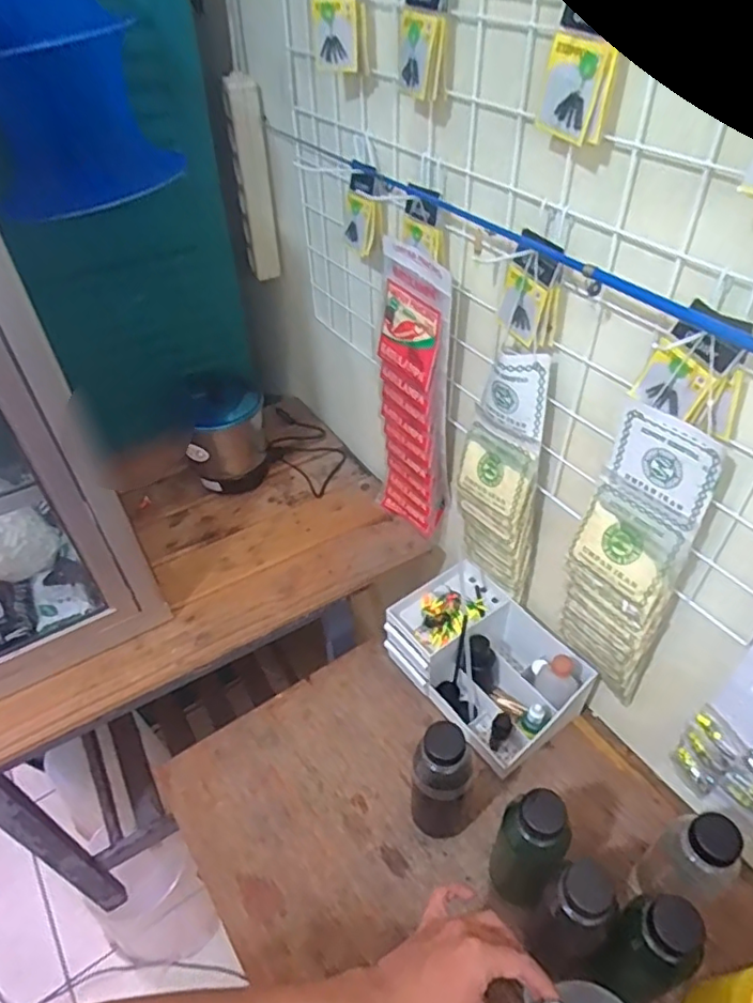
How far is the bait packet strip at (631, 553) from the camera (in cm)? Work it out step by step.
Opposite edges: (685, 422), (589, 664)
Physical size ~ 25.3 cm
Size in pixels = sqrt((685 - 589)**2 + (664 - 422)**2) = 260 px
Focal length ~ 630 px
Distance = focal length * physical size / size in pixels = 630 * 25.3 / 260 = 61.3 cm
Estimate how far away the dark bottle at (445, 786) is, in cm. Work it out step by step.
Opposite edges: (445, 719), (439, 839)
Physical size ~ 12.8 cm
Size in pixels = sqrt((445 - 439)**2 + (839 - 719)**2) = 120 px
Distance = focal length * physical size / size in pixels = 630 * 12.8 / 120 = 67.2 cm
